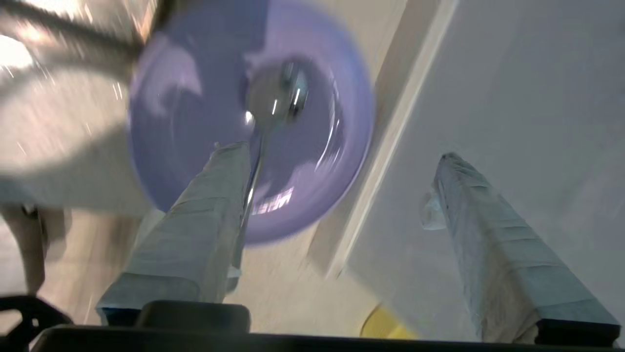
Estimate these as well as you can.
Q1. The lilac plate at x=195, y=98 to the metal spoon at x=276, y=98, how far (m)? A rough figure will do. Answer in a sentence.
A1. The segment joining the lilac plate at x=195, y=98 and the metal spoon at x=276, y=98 has a length of 0.07 m.

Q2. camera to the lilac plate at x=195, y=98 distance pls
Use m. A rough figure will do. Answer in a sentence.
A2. From where the picture was taken, the lilac plate at x=195, y=98 is about 0.24 m away.

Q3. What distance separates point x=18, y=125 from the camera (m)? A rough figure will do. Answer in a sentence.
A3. Looking through the camera, point x=18, y=125 is about 0.20 m away.

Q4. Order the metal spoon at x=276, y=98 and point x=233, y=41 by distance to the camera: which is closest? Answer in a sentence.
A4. Depth-wise, of the metal spoon at x=276, y=98 and point x=233, y=41, the nearer is point x=233, y=41.

